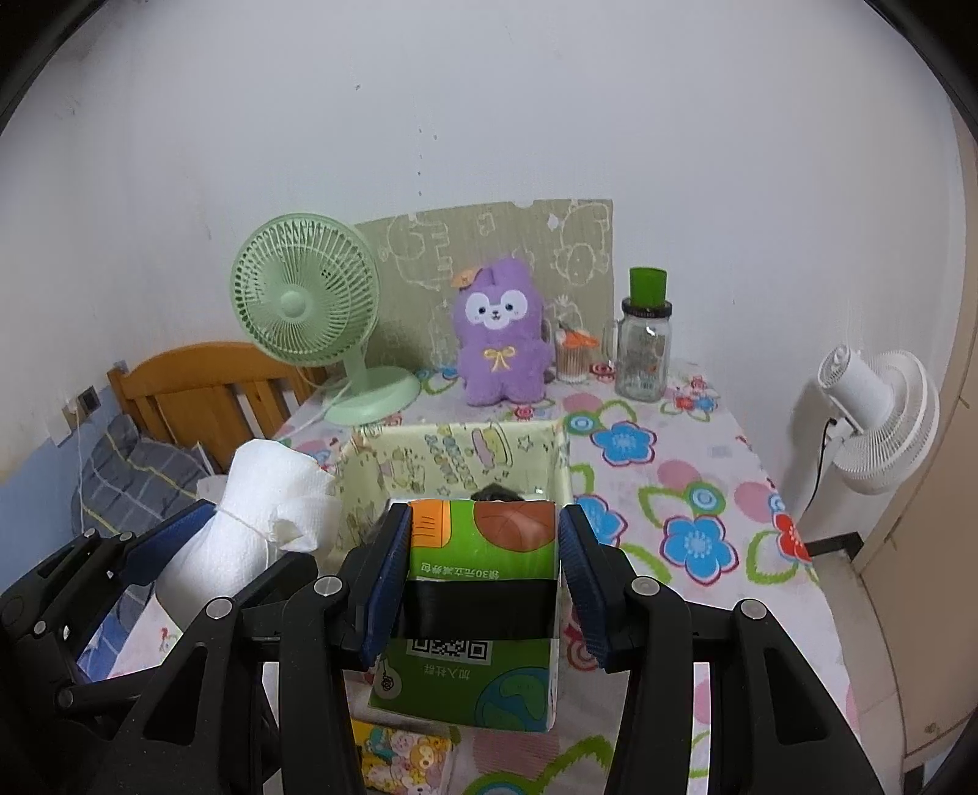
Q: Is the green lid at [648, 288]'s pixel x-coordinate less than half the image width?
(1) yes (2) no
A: (2) no
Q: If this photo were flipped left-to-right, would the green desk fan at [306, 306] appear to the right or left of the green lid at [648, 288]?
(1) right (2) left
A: (1) right
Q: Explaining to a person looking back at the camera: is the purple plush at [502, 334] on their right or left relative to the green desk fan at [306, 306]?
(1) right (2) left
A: (2) left
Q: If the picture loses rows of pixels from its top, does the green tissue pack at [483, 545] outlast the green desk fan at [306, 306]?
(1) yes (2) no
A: (1) yes
